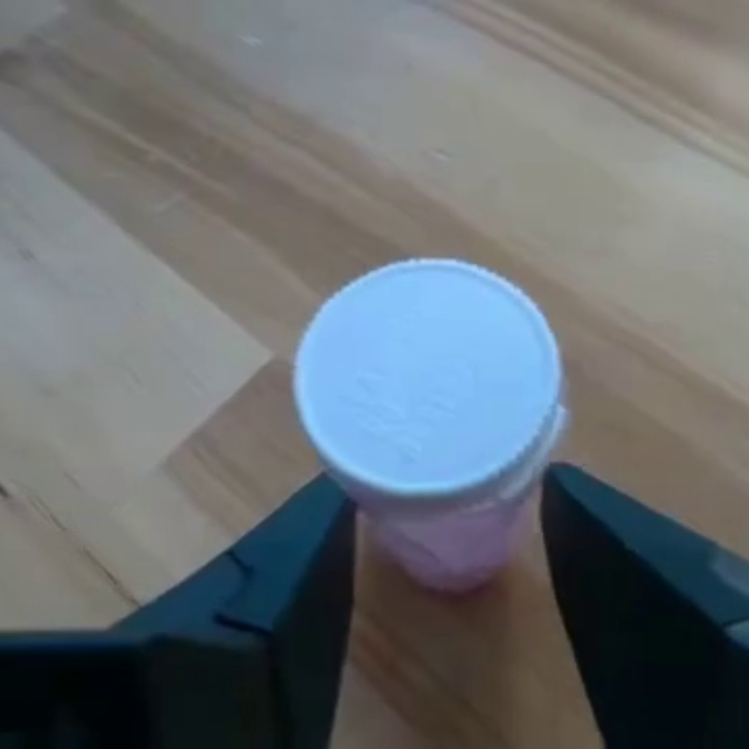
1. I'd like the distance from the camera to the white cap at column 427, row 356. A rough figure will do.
Around 0.07 metres.
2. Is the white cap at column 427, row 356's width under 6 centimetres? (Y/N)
Y.
